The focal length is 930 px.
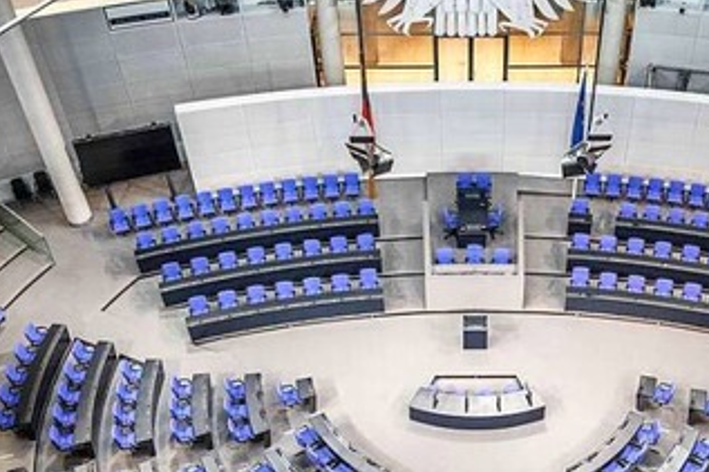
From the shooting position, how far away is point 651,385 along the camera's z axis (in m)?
15.3

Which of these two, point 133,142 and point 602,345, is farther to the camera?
point 133,142

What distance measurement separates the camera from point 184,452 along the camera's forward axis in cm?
1555

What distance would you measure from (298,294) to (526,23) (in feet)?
26.4

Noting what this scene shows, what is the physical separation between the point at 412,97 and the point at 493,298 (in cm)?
460

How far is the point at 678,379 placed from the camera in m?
16.0

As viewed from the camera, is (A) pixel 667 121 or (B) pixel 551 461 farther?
(A) pixel 667 121

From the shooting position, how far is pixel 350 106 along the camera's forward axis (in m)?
19.4

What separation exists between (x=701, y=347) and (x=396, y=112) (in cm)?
761

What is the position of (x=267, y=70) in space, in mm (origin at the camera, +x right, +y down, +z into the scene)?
(-1825, -3491, 19992)

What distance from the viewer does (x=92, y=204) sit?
2046 cm

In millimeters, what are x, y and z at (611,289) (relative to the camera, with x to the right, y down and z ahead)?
(4756, 993, 16952)

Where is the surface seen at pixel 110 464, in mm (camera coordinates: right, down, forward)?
(-3991, 3756, 15401)

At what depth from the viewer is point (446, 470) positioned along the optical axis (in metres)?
14.9

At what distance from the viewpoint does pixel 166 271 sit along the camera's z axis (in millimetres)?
17695

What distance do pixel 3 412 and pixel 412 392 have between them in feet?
22.7

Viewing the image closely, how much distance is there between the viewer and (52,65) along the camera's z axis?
1932 centimetres

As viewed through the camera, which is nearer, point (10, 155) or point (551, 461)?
point (551, 461)

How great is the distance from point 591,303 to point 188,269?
7.80 metres

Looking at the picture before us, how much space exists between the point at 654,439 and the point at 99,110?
1295 cm

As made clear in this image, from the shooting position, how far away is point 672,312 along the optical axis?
54.8 feet
